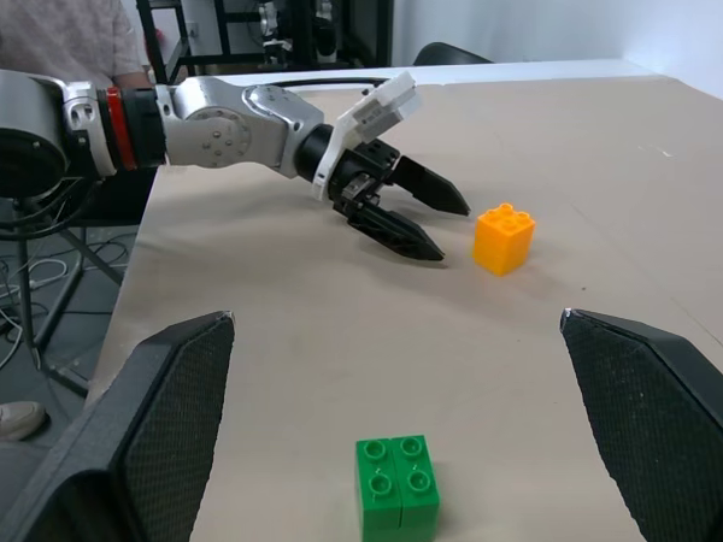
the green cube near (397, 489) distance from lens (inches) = 7.6
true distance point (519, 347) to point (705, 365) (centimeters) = 23.8
